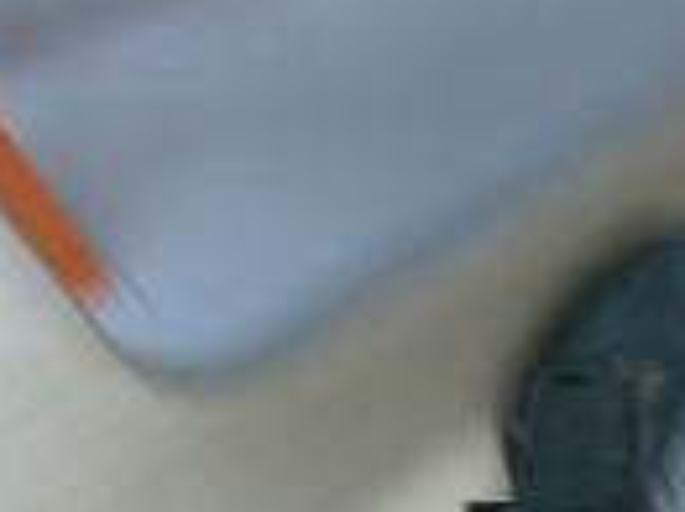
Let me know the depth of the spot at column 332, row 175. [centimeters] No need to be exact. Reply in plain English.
Somewhere near 25 cm.
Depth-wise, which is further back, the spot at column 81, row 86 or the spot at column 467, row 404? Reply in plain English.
The spot at column 81, row 86, by depth.
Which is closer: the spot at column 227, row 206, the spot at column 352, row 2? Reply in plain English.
The closer one is the spot at column 227, row 206.
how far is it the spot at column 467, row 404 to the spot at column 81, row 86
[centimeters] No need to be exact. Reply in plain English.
The distance is about 12 cm.
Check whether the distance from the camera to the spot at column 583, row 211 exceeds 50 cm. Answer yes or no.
no
